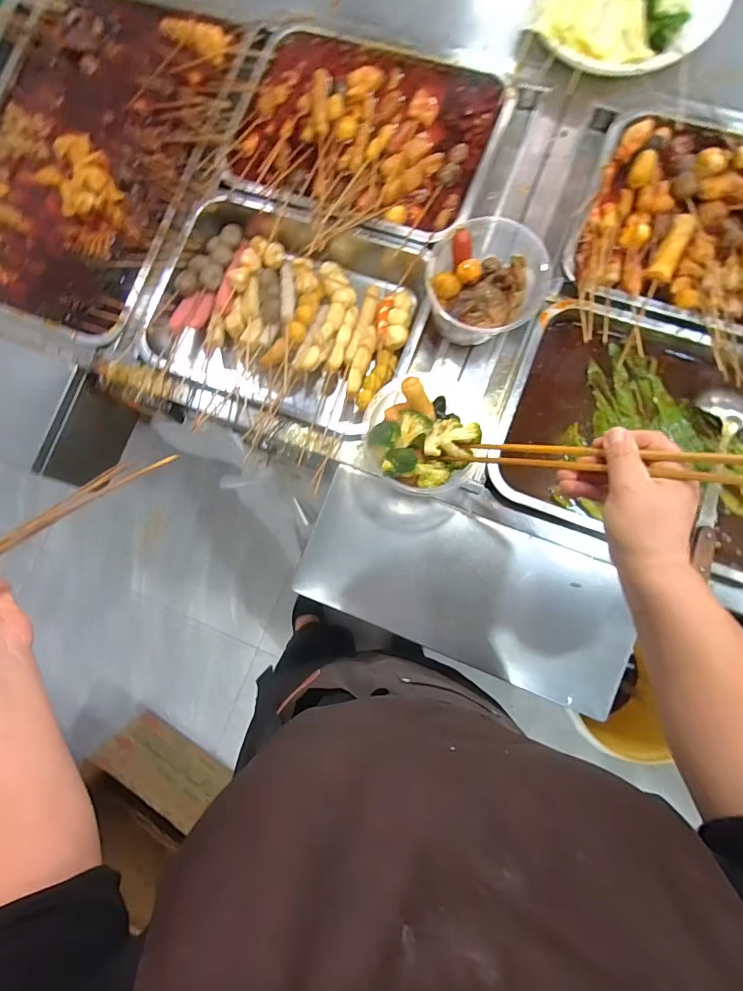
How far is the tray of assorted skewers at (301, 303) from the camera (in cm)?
69.4
